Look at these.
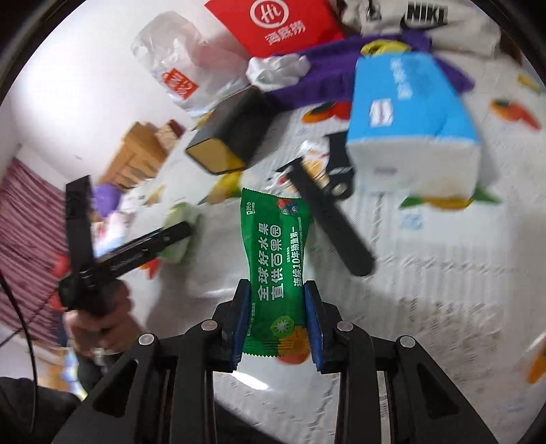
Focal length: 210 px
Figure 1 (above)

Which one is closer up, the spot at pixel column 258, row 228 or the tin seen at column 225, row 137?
Comparing how far the spot at pixel column 258, row 228 and the tin seen at column 225, row 137 are from the camera, the nearer is the spot at pixel column 258, row 228.

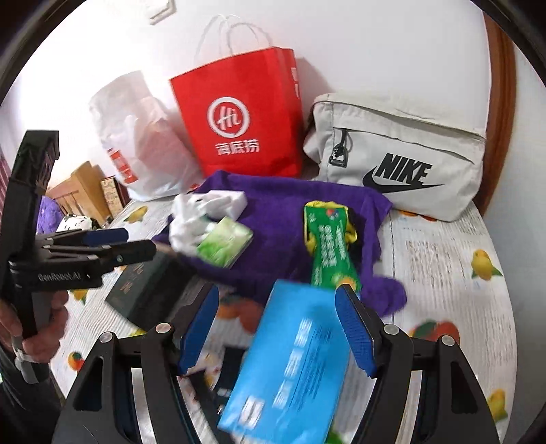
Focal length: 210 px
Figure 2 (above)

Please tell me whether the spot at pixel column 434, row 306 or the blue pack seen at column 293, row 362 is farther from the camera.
Between the spot at pixel column 434, row 306 and the blue pack seen at column 293, row 362, the more distant from the lens is the spot at pixel column 434, row 306.

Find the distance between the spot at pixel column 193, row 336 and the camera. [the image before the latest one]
From the lens, the spot at pixel column 193, row 336 is about 6.8 centimetres away.

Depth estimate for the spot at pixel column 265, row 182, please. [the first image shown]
The camera sees the spot at pixel column 265, row 182 at a depth of 22.1 centimetres.

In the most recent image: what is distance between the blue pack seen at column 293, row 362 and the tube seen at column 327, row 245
The blue pack seen at column 293, row 362 and the tube seen at column 327, row 245 are 13.9 centimetres apart.

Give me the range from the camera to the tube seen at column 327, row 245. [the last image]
Seen from the camera, the tube seen at column 327, row 245 lies at a depth of 24.4 centimetres.

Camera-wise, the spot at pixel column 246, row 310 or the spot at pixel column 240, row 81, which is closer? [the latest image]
The spot at pixel column 246, row 310 and the spot at pixel column 240, row 81 differ in depth, and the closer of them is the spot at pixel column 246, row 310.

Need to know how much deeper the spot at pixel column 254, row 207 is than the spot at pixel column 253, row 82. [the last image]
The front-to-back separation from the spot at pixel column 253, row 82 back to the spot at pixel column 254, row 207 is 9.4 centimetres.

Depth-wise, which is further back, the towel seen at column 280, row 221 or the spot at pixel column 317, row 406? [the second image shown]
Of the towel seen at column 280, row 221 and the spot at pixel column 317, row 406, the more remote from the camera is the towel seen at column 280, row 221.

